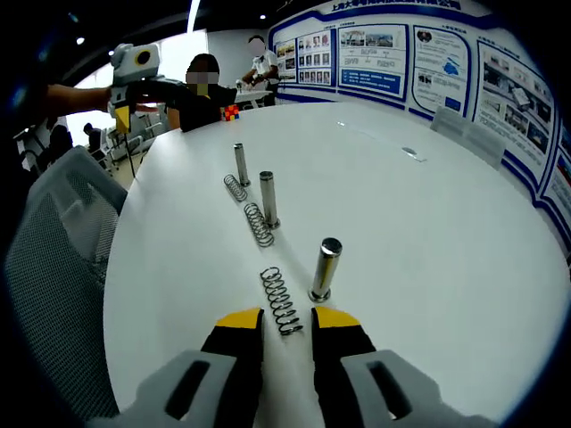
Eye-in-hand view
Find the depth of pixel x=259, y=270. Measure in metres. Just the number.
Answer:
0.149
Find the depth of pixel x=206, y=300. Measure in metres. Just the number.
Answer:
0.127
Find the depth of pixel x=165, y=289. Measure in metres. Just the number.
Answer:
0.131
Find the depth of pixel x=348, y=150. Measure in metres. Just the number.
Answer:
0.337
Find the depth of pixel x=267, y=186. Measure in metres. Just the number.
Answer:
0.153
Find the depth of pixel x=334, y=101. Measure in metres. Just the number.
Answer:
2.540
